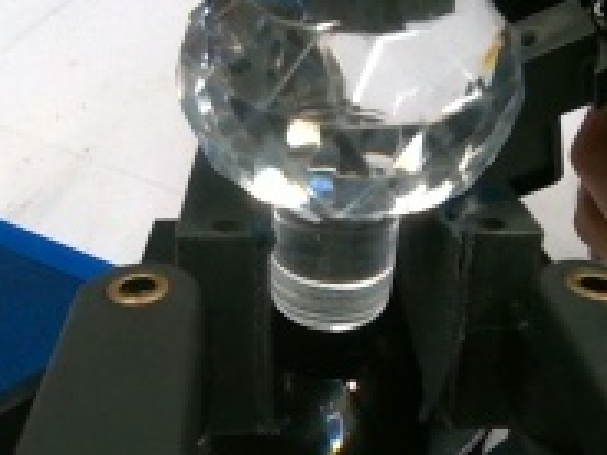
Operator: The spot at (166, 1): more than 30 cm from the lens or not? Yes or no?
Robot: Yes
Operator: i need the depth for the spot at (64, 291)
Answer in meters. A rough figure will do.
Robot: 0.22 m
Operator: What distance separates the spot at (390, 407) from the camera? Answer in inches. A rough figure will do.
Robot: 4 in
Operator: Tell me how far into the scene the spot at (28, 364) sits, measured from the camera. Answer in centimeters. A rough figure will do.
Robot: 20 cm
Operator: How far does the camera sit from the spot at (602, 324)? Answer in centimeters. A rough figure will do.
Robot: 7 cm
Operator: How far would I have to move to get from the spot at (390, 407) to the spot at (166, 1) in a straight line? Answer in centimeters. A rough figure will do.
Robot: 31 cm
